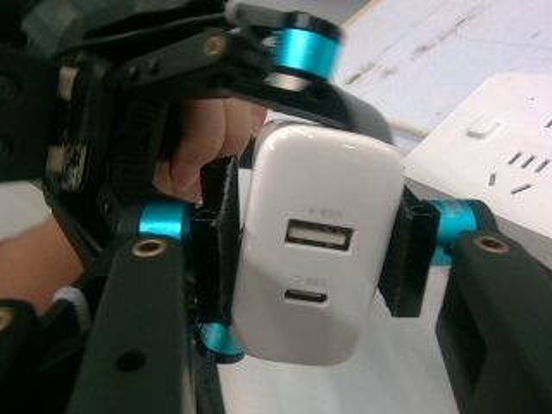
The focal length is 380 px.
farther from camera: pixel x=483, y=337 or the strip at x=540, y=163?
The strip at x=540, y=163
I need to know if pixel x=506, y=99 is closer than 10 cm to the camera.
No
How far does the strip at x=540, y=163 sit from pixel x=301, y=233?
0.132 m
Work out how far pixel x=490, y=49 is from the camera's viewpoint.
0.286 m
